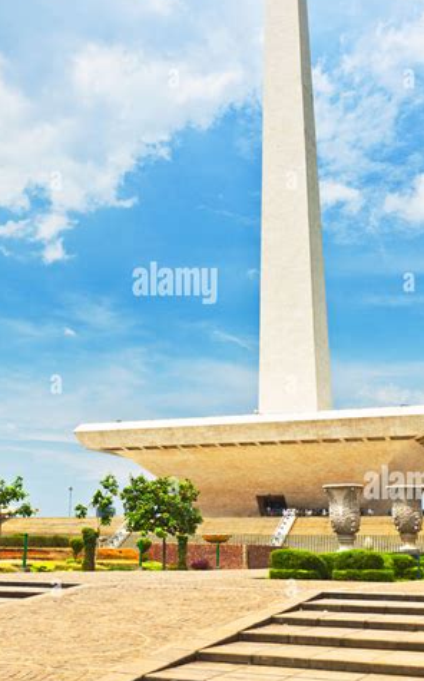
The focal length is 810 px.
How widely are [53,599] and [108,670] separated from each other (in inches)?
249

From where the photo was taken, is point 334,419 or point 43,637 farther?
point 334,419

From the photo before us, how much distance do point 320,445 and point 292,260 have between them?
1077cm

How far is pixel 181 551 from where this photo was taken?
2821cm

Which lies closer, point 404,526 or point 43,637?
point 43,637

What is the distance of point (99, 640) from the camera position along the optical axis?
11096 mm

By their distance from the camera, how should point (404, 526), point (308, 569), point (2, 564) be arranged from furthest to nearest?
point (2, 564) → point (404, 526) → point (308, 569)

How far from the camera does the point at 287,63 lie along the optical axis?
47167 mm

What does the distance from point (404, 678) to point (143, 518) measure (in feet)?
67.3

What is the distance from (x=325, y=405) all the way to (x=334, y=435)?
4.79 m

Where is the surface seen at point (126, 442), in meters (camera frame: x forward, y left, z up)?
(46.46, 4.89, -5.83)

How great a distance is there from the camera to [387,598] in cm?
1333

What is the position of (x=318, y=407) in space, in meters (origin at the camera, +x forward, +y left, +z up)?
(44.48, -5.78, -3.65)

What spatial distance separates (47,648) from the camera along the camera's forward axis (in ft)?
34.7

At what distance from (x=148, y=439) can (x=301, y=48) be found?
2429 centimetres

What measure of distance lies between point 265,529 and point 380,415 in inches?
310

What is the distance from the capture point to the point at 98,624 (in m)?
12.4

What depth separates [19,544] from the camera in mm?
40840

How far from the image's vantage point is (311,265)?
45.7m

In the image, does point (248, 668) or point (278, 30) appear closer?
point (248, 668)

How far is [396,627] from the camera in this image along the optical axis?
11.2m

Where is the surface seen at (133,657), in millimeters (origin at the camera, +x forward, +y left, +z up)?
(9873, 947, -3827)

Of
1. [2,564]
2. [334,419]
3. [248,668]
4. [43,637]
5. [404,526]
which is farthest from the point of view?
[334,419]
